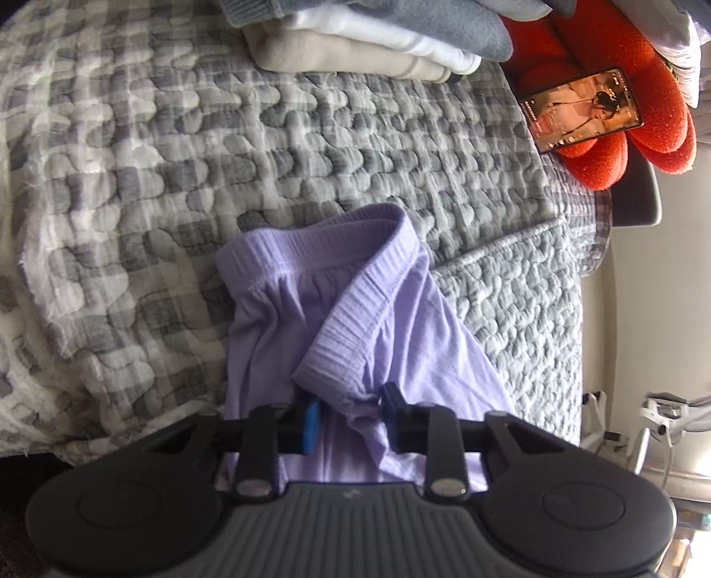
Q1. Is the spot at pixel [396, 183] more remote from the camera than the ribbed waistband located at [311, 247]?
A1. yes

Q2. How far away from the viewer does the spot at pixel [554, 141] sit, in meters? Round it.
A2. 0.29 m

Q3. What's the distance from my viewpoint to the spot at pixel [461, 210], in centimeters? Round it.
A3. 23 cm

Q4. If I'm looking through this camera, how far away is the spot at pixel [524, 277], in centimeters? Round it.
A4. 26 cm

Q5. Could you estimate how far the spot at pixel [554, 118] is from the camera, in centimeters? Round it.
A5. 27 cm

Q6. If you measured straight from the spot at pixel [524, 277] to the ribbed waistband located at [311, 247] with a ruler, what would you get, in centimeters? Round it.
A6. 20 cm

